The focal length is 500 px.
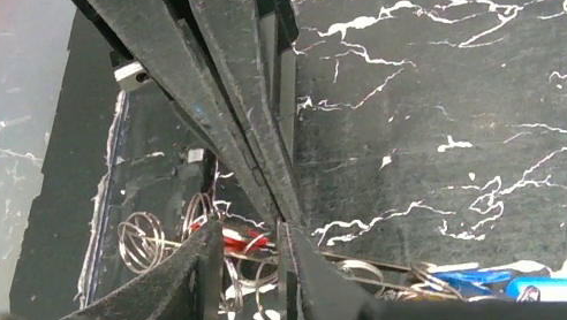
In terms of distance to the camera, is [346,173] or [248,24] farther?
[346,173]

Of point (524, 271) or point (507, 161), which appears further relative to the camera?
point (507, 161)

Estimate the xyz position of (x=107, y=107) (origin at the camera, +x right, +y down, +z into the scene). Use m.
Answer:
(-0.120, -0.036, 0.339)

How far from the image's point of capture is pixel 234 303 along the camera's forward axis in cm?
25.1

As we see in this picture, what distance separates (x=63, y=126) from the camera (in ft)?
1.127

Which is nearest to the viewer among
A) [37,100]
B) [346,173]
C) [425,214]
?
[425,214]

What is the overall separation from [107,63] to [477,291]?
0.285 m

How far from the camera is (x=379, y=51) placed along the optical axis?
0.297 metres

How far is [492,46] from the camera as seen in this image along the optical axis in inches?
10.88

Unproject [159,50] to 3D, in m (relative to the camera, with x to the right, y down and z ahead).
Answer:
(-0.036, -0.032, 0.146)

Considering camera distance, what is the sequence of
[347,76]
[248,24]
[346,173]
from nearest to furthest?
[248,24] → [346,173] → [347,76]

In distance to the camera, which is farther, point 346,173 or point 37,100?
point 37,100

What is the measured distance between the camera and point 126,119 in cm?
33.2

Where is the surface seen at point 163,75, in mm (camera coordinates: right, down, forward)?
(-36, -25, 148)

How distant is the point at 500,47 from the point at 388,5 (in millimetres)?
73

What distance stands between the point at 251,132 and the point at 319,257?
0.056 meters

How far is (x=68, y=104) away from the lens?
35.2 cm

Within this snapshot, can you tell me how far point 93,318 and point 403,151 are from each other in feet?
0.693

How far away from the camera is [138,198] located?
0.299 metres

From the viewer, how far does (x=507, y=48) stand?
10.75 inches

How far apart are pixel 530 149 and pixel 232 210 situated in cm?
15.6

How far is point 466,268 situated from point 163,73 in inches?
6.35

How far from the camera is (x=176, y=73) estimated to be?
14.8 centimetres
